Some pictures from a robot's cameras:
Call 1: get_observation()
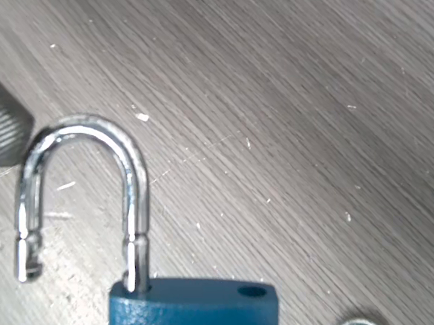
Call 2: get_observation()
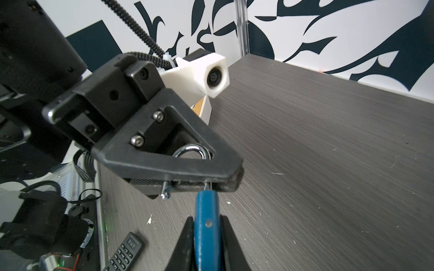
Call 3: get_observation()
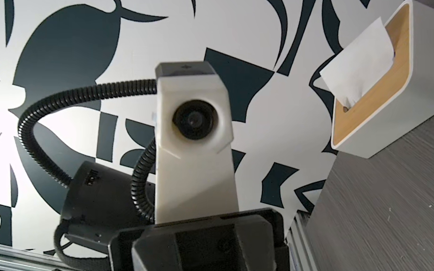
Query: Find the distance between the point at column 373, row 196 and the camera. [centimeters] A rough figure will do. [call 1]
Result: 21 centimetres
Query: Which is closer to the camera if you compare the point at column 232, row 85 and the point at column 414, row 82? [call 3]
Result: the point at column 414, row 82
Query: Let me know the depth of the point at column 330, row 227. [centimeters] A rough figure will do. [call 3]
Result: 54 centimetres
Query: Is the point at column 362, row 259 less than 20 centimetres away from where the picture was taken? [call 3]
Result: no
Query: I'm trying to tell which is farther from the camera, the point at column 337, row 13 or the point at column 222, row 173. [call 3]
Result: the point at column 337, row 13
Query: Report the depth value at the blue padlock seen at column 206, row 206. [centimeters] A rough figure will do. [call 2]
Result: 7 centimetres
